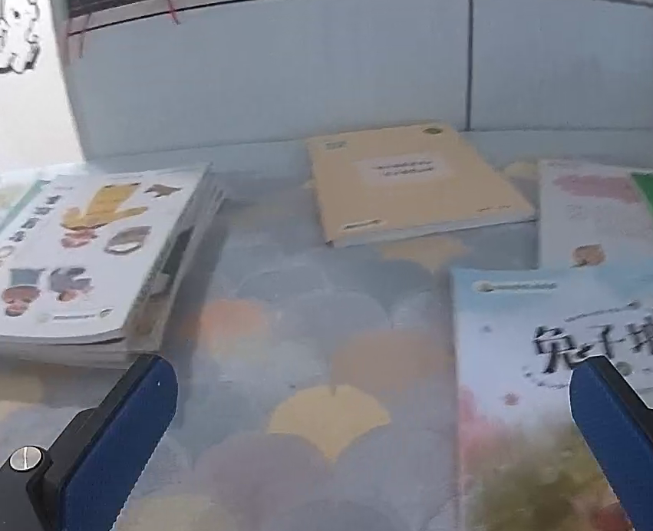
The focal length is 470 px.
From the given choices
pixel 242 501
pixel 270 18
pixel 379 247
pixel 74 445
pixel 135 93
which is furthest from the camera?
pixel 135 93

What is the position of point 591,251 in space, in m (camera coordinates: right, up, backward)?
(0.182, 0.007, -0.290)

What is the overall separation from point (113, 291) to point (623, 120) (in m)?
0.596

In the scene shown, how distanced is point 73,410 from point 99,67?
16.90 inches

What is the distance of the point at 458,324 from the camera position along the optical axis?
10.10 inches

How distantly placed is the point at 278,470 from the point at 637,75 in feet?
1.928

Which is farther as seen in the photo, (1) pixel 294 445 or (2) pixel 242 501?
(1) pixel 294 445

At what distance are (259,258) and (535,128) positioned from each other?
1.278 feet

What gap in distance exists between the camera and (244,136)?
0.537 m

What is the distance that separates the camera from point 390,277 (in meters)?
0.299

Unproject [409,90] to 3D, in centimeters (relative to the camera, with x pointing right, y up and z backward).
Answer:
(9.2, 19.7, -50.2)

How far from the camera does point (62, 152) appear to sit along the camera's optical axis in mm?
2047

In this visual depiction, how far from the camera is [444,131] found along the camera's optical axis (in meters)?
0.495

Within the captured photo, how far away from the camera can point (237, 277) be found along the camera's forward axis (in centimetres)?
31.1

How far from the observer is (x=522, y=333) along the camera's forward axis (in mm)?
244

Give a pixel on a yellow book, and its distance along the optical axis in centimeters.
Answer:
(421, 186), 38.8 centimeters

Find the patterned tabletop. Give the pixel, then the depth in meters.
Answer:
(314,401), 0.224 meters

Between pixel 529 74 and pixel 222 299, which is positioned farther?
pixel 529 74

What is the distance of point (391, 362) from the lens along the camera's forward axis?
240 mm
